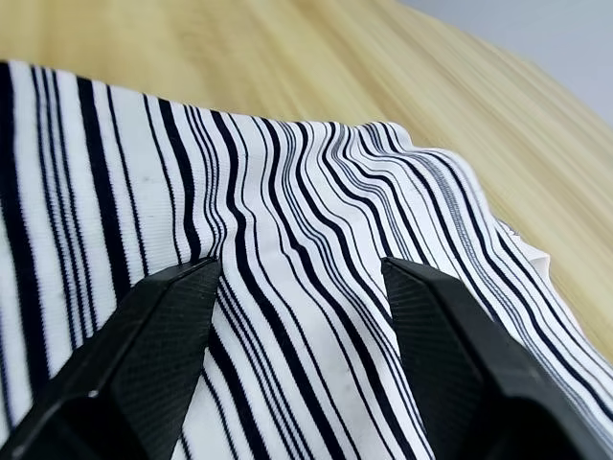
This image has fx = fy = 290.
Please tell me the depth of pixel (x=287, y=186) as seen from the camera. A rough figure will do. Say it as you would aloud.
thirteen centimetres

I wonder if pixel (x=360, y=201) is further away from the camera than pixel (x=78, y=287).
yes

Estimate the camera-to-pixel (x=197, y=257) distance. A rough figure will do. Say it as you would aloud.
ten centimetres

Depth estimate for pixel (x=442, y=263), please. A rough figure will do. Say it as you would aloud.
fifteen centimetres

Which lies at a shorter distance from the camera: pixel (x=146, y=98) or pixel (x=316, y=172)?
pixel (x=146, y=98)

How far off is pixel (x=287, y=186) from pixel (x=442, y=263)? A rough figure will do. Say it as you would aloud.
nine centimetres

